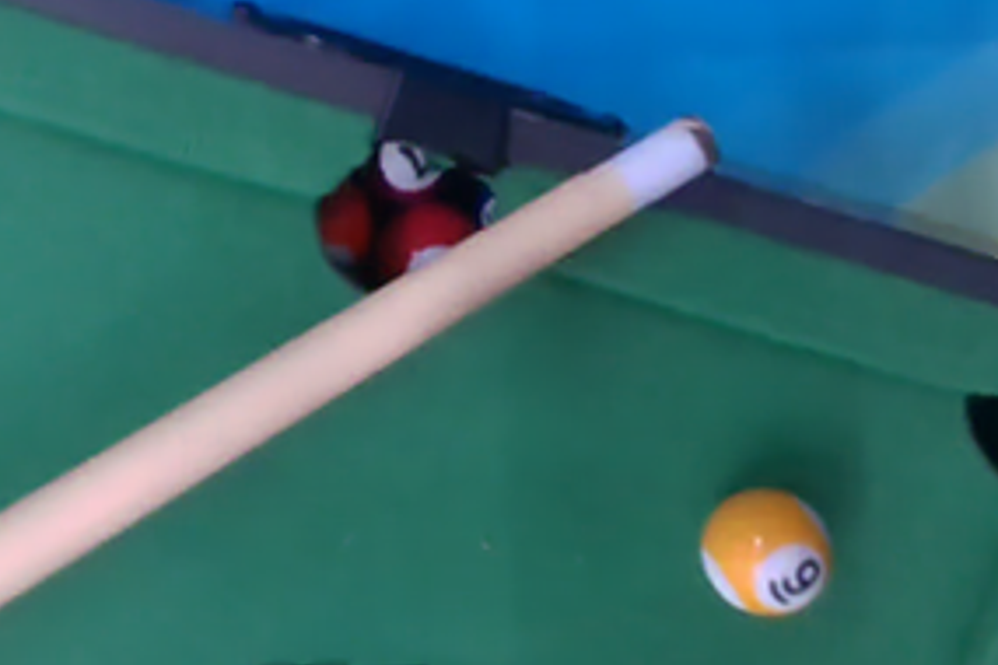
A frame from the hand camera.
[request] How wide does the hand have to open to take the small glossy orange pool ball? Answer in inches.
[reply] 1.0 inches
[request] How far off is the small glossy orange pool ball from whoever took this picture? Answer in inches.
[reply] 12.5 inches
